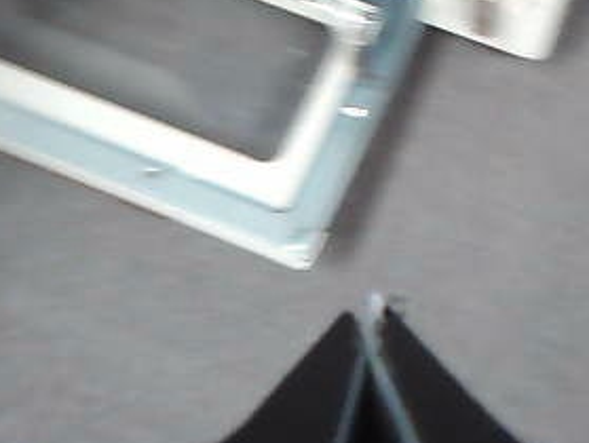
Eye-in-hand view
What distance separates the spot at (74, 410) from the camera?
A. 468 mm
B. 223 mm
A. 468 mm

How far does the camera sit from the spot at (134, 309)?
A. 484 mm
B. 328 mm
A. 484 mm

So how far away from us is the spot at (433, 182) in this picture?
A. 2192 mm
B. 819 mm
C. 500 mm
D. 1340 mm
C. 500 mm

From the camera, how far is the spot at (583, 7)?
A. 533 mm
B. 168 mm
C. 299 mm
A. 533 mm

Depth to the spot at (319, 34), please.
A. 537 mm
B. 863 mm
A. 537 mm

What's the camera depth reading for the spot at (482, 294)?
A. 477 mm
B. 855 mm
A. 477 mm

